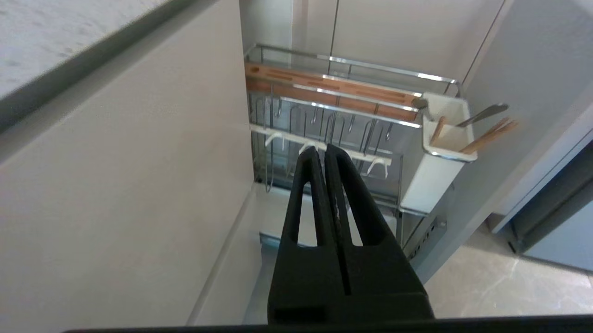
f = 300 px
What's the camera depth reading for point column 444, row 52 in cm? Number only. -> 66.8
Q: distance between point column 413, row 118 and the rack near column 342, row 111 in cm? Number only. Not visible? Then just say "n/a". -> 12.8
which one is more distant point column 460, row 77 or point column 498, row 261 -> point column 498, row 261
